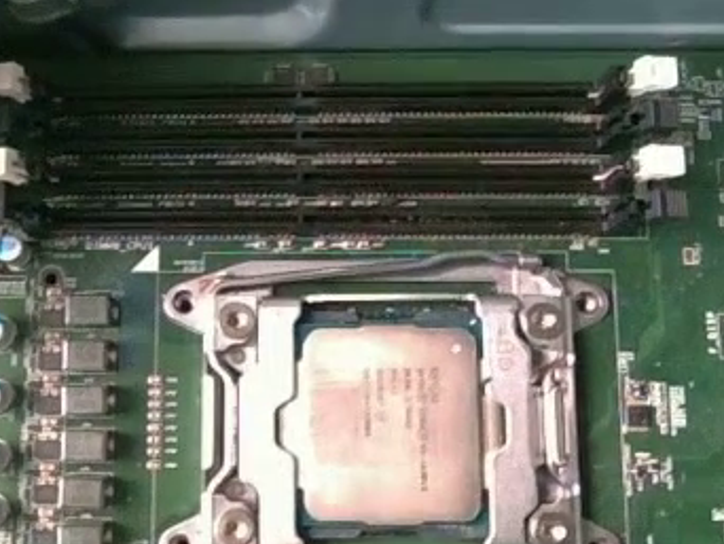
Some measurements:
Q: Could you estimate how far the cpu at (394, 428) is from the camera?
A) 30.2 cm
B) 7.1 cm
C) 11.5 cm
D) 18.6 cm
A: D
Q: The surface at (17, 195) is how far from the camera?
A) 9.9 cm
B) 5.3 cm
C) 18.4 cm
A: C
Q: Give the depth of the surface at (339, 170) relative to the camera.
A) 28.2 cm
B) 19.9 cm
C) 14.1 cm
D) 39.9 cm
A: B
Q: distance camera the socket at (210, 428)
A) 18.5 cm
B) 12.6 cm
C) 8.6 cm
D) 27.1 cm
A: A
Q: Find the depth of the surface at (623, 100).
A) 20.5 cm
B) 29.3 cm
C) 14.3 cm
D) 10.0 cm
A: A
Q: How far off is the surface at (49, 473) from whoever took this picture?
A) 18.3 cm
B) 3.1 cm
C) 10.2 cm
D) 5.6 cm
A: A
Q: i need the depth for the surface at (176, 521)
A) 31.1 cm
B) 52.2 cm
C) 87.8 cm
D) 18.5 cm
A: D
